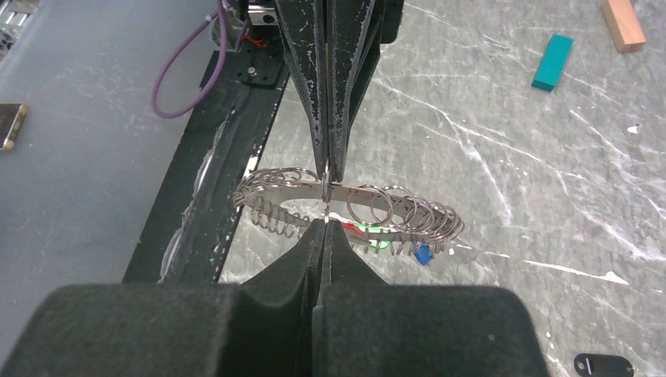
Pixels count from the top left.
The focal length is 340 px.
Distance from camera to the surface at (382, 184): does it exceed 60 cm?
No

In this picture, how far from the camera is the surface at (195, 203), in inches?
Its depth is about 17.1 in.

